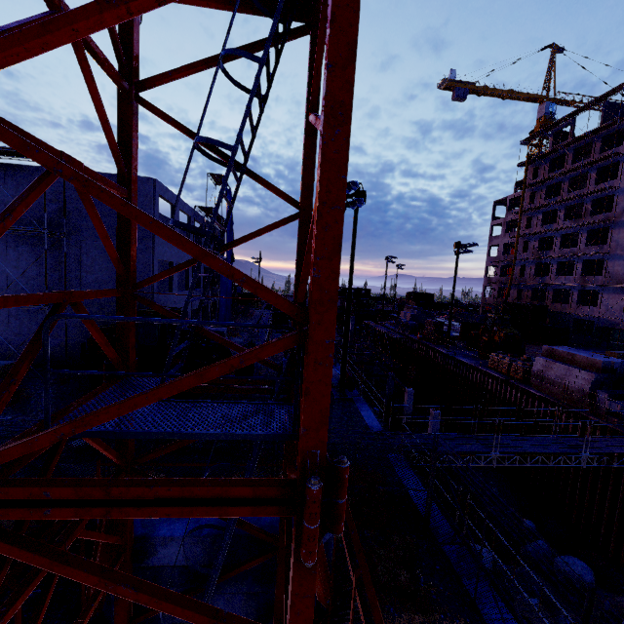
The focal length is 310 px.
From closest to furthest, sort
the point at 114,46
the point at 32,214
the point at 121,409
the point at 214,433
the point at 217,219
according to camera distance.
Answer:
1. the point at 121,409
2. the point at 214,433
3. the point at 114,46
4. the point at 32,214
5. the point at 217,219

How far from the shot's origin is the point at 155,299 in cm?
1967

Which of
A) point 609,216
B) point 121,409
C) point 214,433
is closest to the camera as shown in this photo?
point 121,409

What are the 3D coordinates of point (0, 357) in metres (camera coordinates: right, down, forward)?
(-18.67, 2.72, 18.70)

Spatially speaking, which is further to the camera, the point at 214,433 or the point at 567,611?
the point at 567,611

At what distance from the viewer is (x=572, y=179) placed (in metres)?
47.2

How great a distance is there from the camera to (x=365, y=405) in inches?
651

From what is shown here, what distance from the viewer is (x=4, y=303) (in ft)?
7.47

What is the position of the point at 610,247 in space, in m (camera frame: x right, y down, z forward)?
(37.44, -8.12, 39.09)

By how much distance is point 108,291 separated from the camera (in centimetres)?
366

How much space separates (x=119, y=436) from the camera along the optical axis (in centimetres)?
278

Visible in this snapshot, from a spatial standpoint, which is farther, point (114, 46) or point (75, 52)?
point (114, 46)

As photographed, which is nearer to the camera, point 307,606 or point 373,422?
point 307,606

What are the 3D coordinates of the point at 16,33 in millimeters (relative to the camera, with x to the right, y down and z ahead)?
(-1646, -1548, 1735)

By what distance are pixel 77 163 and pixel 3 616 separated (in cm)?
384

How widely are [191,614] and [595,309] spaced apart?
5382 centimetres

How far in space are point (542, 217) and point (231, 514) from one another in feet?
206

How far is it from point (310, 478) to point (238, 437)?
1.12 meters

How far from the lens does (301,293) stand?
161 inches

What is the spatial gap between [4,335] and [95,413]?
934 inches

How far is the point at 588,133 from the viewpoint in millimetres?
41000

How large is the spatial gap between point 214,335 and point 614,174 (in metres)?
59.9

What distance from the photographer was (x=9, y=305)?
2.32m
